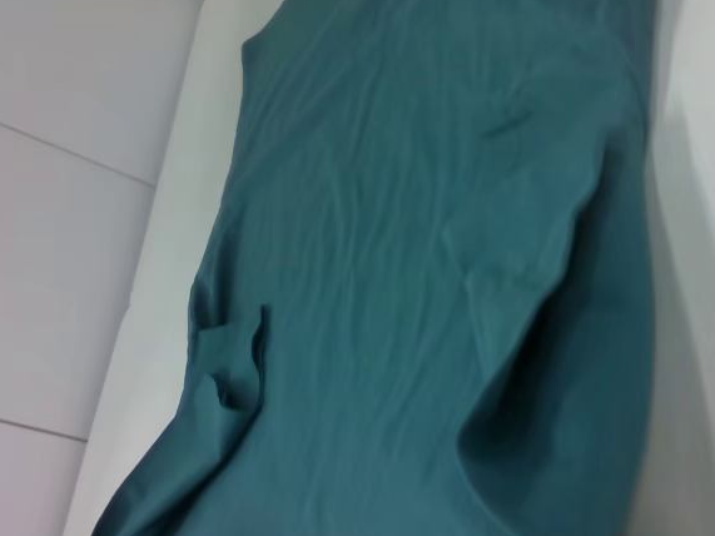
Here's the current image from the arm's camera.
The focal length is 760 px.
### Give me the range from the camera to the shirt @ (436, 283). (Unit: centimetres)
About 37.5 cm.

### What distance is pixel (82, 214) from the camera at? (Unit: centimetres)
About 108.5 cm.

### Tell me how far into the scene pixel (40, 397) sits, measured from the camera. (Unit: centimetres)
About 97.7 cm.

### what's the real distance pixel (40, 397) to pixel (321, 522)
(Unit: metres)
About 0.698 m.

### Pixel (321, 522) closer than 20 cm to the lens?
Nope.

